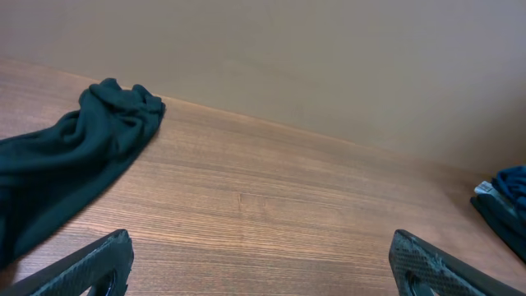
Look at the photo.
[request] Horizontal alignment with the black garment seen at (64, 160) requires moving which way, left or right? Tell me briefly.
[reply] The answer is left.
[request] How far ahead along the tool axis is the black garment seen at (64, 160) from the TCP? Tell me briefly.
[reply] Approximately 172 mm.
